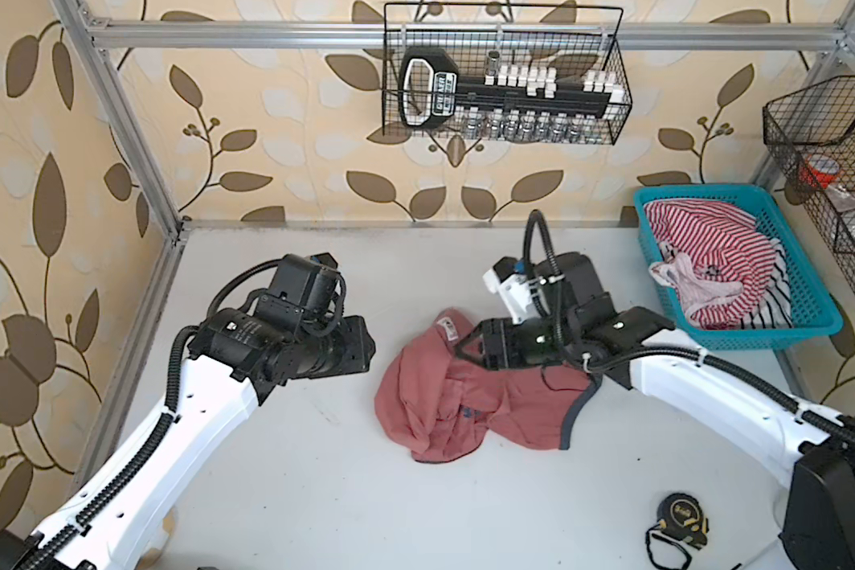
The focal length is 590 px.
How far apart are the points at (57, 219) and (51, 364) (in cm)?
22.3
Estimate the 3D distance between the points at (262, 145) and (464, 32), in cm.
43.2
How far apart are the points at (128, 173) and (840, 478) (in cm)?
115.1
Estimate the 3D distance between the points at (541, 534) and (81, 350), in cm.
77.1
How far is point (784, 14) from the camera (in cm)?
92.5
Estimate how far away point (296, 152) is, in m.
1.125
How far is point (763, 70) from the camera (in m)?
0.993
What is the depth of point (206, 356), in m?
0.512
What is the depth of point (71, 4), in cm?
88.6
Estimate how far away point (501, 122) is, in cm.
88.9
